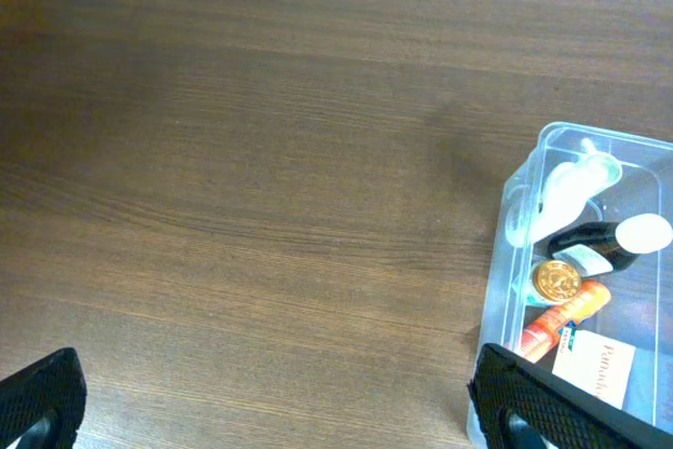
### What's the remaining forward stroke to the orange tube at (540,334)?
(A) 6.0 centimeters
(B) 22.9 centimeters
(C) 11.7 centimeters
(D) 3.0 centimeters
B

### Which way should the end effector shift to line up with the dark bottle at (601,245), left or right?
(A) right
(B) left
A

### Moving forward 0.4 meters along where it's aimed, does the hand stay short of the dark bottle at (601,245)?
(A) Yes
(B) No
B

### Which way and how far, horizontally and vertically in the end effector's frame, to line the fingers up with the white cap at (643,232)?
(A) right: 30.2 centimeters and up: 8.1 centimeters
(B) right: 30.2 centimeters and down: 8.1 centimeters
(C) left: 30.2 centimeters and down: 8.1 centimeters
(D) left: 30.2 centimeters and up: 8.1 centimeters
B

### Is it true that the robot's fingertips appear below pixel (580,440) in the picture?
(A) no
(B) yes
A

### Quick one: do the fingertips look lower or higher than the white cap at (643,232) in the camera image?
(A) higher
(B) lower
B

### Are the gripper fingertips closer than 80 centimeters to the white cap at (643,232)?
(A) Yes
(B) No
A

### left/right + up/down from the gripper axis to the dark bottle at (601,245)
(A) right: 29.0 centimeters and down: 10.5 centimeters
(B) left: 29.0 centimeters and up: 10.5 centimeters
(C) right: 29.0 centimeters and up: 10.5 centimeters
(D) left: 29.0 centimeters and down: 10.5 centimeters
A

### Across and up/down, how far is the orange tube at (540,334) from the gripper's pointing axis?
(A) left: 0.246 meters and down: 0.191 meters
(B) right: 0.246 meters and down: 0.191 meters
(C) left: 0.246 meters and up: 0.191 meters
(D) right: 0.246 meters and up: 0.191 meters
B

